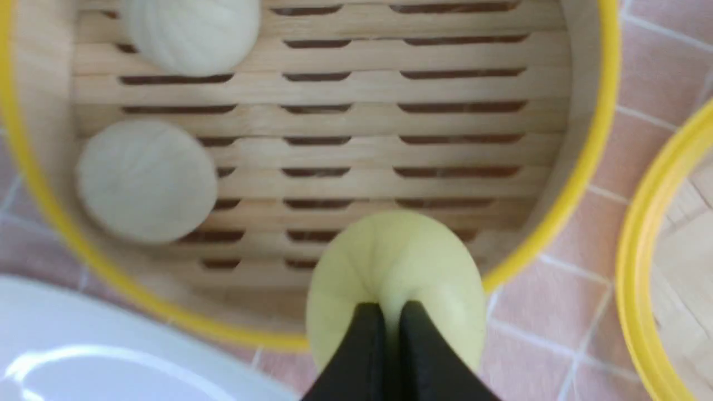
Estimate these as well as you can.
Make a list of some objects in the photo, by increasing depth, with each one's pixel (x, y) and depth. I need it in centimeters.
white dumpling: [390, 259]; 11.5 cm
white dumpling: [189, 38]; 20.5 cm
white dumpling: [149, 181]; 21.0 cm
bamboo steamer basket: [489, 120]; 21.6 cm
yellow rimmed basket: [646, 213]; 22.9 cm
bamboo steamer basket: [664, 274]; 23.5 cm
white plate: [56, 345]; 26.5 cm

